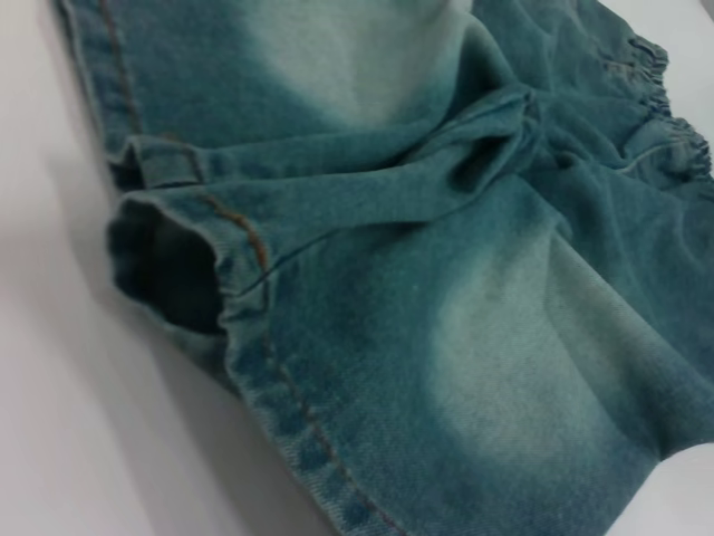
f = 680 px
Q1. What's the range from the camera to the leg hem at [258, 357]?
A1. 0.195 meters

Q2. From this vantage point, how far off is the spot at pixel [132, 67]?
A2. 0.235 meters

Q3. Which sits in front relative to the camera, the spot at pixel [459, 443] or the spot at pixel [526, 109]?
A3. the spot at pixel [459, 443]

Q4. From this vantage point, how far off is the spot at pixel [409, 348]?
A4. 0.240 meters

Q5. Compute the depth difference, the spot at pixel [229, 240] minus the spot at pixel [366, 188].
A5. -0.062 meters

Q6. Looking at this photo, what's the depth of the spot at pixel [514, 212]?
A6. 0.311 meters

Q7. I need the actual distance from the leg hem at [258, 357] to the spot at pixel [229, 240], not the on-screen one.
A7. 0.036 meters

